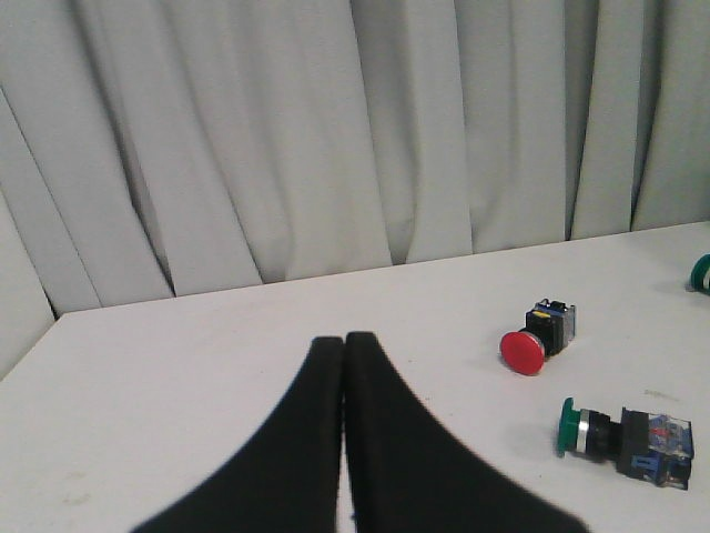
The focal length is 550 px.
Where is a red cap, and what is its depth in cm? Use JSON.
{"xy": [521, 349], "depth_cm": 43.8}
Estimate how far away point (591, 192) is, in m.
0.642
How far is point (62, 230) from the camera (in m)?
0.606
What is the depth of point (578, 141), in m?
0.621
